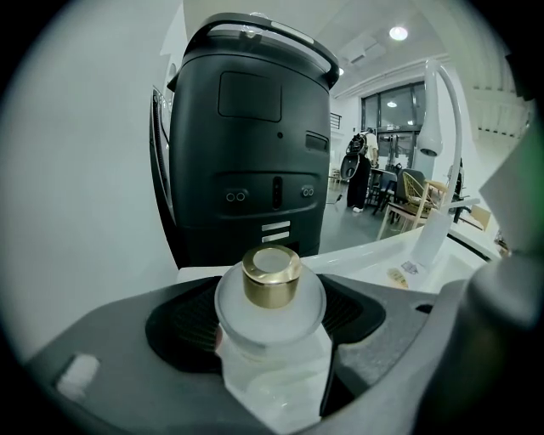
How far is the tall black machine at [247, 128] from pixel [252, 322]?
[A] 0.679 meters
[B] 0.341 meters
[B]
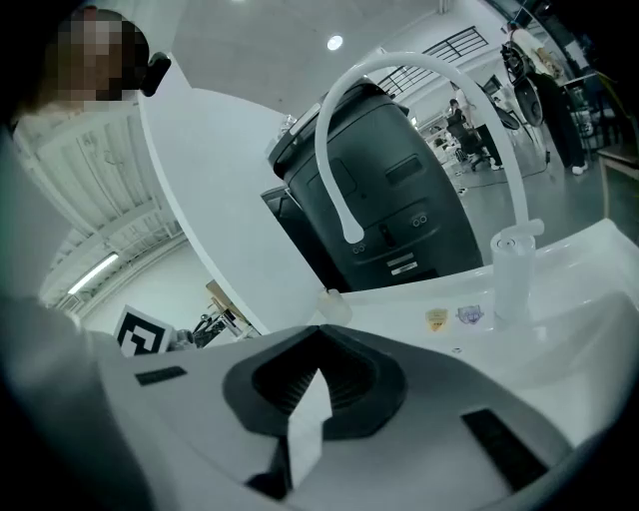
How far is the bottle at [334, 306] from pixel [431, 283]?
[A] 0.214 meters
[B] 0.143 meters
[A]
